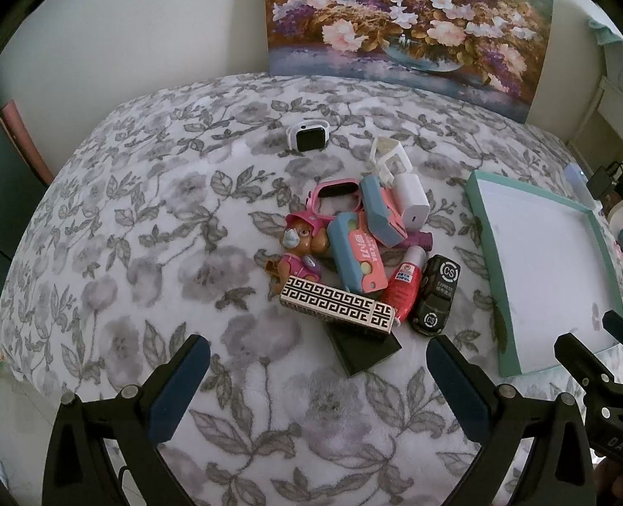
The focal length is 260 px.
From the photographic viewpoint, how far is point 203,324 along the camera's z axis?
20.1 cm

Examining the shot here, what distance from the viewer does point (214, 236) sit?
246mm

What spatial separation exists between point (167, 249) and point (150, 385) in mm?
206

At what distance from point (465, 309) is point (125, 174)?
48.3 centimetres

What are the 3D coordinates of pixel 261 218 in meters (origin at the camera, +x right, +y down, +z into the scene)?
(-0.050, -0.035, 0.254)

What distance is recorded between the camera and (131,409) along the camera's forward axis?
52 mm

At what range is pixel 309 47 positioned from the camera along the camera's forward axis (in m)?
0.385

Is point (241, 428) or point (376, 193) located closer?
point (241, 428)

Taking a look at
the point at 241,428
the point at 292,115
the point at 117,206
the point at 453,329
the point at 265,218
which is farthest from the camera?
the point at 292,115

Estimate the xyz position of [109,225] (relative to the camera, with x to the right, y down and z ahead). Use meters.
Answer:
(-0.272, -0.040, 0.263)

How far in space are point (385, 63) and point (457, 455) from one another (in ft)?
1.965

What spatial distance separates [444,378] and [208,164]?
1.075 ft

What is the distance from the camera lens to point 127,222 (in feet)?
0.860

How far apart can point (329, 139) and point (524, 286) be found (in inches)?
11.75

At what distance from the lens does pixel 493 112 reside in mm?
393

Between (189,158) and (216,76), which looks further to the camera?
(216,76)

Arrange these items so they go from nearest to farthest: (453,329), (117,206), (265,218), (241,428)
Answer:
1. (241,428)
2. (453,329)
3. (265,218)
4. (117,206)

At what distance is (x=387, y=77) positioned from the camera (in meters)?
0.409

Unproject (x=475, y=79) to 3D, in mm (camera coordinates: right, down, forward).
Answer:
(332, -364, 352)

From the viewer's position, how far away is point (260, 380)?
17.8 centimetres

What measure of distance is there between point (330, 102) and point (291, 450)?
0.455 m

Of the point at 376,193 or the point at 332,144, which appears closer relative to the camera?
the point at 376,193

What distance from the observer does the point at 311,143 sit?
0.297 metres
